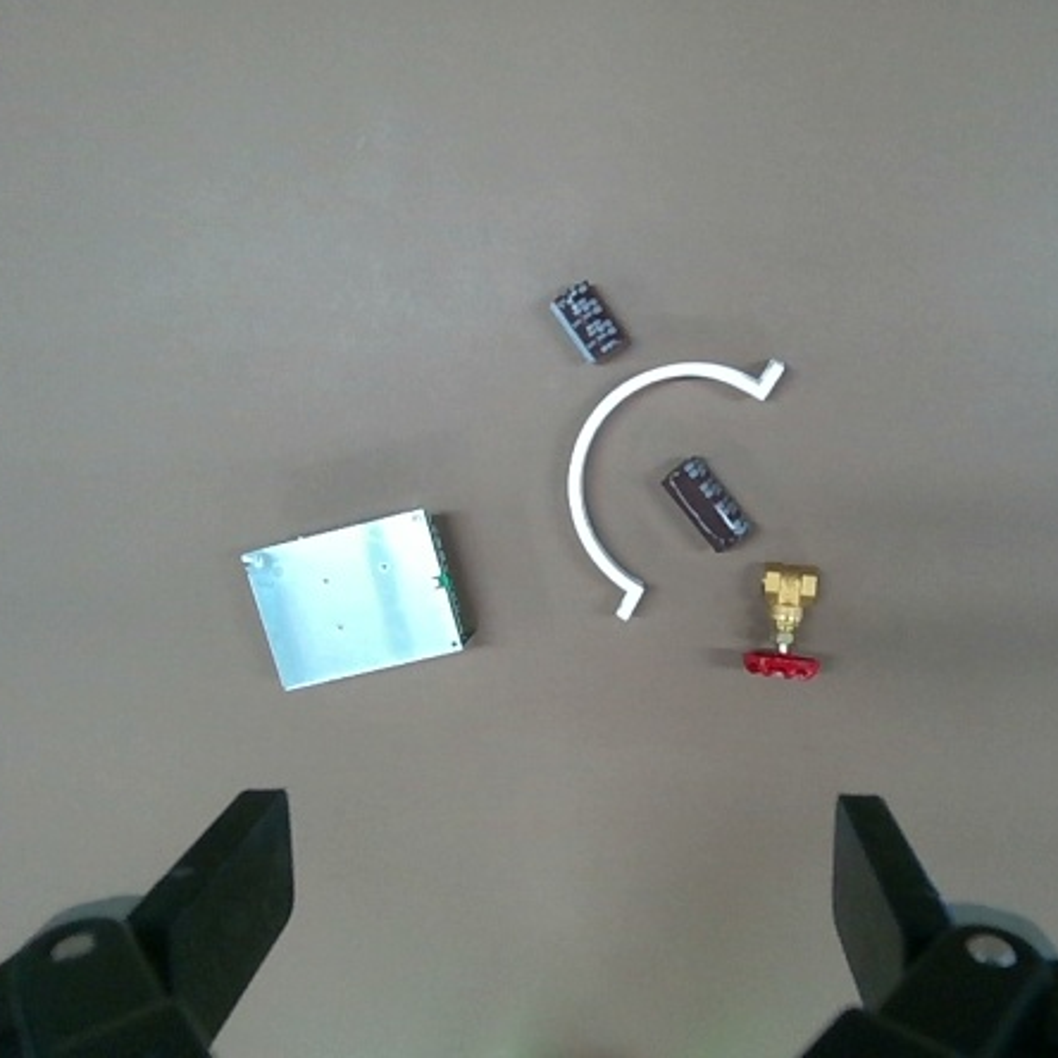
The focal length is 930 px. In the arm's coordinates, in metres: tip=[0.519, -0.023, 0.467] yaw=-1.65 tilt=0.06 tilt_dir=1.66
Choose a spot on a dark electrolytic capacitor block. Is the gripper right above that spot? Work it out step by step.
Dark electrolytic capacitor block: pixel (711, 508)
Spot straight below the gripper: (644, 519)
Offset right in the image ≈ 0.044 m
Offset up in the image ≈ 0.010 m
Image right, in the arm's axes = (cos(yaw), sin(yaw)) = (cos(-1.65), sin(-1.65)) = (-0.079, -0.997)
Image up, in the arm's axes = (-sin(yaw), cos(yaw)) = (0.997, -0.079)
Move = offset right * image right + offset up * image up = 0.044 * (-0.079, -0.997) + 0.010 * (0.997, -0.079) = (0.006, -0.045) m
New position = tip + move = (0.519, -0.023) + (0.006, -0.045) = (0.525, -0.068) m
Distance to move = sqrt(0.006^2 + (-0.045)^2) = 0.045 m
Lined up (within 0.02 m)? 0.045 >= 0.02, so no
